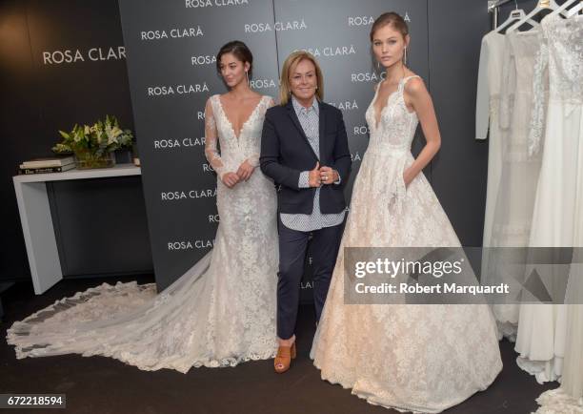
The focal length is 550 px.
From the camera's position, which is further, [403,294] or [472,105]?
[472,105]

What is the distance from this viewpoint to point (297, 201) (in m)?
3.06

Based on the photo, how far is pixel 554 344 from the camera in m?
2.88

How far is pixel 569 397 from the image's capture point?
2.68 metres

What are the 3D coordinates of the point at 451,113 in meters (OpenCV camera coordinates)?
(1.10, -0.65, 3.79)

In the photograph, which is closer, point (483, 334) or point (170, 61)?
point (483, 334)

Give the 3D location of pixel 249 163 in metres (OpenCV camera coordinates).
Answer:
(-0.26, -0.26, 3.30)

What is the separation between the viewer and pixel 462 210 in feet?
13.0

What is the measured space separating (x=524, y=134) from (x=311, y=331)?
1841mm

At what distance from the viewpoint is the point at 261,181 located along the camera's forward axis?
340 centimetres

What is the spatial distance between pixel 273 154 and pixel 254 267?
31.3 inches

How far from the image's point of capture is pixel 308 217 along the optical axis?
121 inches

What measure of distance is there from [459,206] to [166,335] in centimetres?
222

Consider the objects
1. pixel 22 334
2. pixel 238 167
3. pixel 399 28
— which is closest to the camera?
pixel 399 28

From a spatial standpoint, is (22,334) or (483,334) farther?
(22,334)

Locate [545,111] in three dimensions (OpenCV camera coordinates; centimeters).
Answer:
(134, -50, 289)

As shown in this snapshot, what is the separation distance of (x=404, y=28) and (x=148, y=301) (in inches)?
106

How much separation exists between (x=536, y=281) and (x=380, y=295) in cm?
92

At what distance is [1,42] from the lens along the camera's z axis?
4.77 m

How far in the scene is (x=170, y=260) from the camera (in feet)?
13.4

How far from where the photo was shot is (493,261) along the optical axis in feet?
11.1

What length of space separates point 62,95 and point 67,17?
66 centimetres

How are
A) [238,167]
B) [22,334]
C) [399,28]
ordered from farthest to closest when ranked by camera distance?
1. [22,334]
2. [238,167]
3. [399,28]
